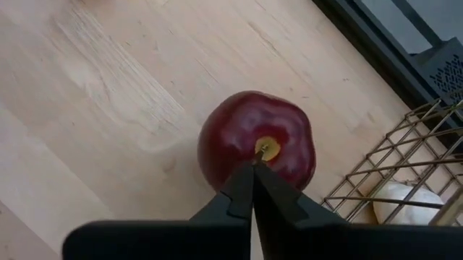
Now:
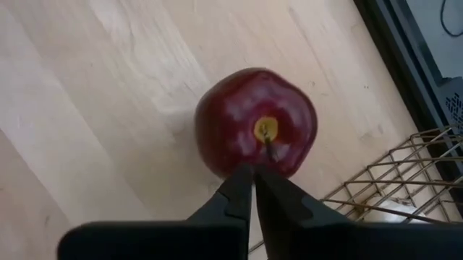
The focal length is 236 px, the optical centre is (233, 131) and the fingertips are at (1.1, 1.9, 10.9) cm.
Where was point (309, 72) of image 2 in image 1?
[285, 79]
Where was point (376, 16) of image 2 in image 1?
[337, 9]
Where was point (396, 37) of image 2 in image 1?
[362, 25]
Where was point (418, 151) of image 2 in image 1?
[414, 129]
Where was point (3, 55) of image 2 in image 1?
out of view
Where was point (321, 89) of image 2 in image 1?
[301, 92]
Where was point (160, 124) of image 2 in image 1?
[151, 164]
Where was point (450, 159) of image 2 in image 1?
[450, 132]
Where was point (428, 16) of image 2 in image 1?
out of view
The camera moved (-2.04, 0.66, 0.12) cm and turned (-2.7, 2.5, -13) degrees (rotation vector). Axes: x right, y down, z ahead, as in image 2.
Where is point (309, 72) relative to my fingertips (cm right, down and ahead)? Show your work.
Match in image 1: (285, 79)
Lens distortion: small
Corrected for the turn = (285, 79) rotated by (2.7, -2.5, 13) degrees = (286, 80)
Disparity in x = 286 − 309 = -23 px
Pixels from centre = 286 − 233 = 53 px
Depth = (focal length × move right − pixels from centre × move ahead) ÷ disparity = (236 × (-2.04) − 53 × 0.12) ÷ (-23) = (-481.44 − 6.36) ÷ (-23) = -487.8 ÷ (-23) = 21.2 cm
Right of the camera = (x − centre x) × depth ÷ focal length = (309 − 233) × 21.2 ÷ 236 = 6.8 cm
Down from the camera = (y − centre y) × depth ÷ focal length = (72 − 131) × 21.2 ÷ 236 = -5.3 cm
Offset = (right, down, depth) − fingertips = (6.8, -5.3, 21.2) − (1.1, 1.9, 10.9) = (5.7, -7.2, 10.3) cm
Between the fingers? no
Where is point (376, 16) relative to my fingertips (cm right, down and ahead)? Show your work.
Match in image 1: (337, 9)
Lens distortion: small
Corrected for the turn = (337, 9) rotated by (2.7, -2.5, 13) degrees = (353, 23)
Disparity in x = 353 − 376 = -23 px
Pixels from centre = 353 − 233 = 120 px
Depth = (focal length × move right − pixels from centre × move ahead) ÷ disparity = (236 × (-2.04) − 120 × 0.12) ÷ (-23) = (-481.44 − 14.4) ÷ (-23) = -495.84 ÷ (-23) = 21.6 cm
Right of the camera ≈ 13.3 cm
Down from the camera ≈ -10.6 cm
Offset = (right, down, depth) − fingertips = (13.3, -10.6, 21.6) − (1.1, 1.9, 10.9) = (12.2, -12.5, 10.7) cm
Between the fingers? no
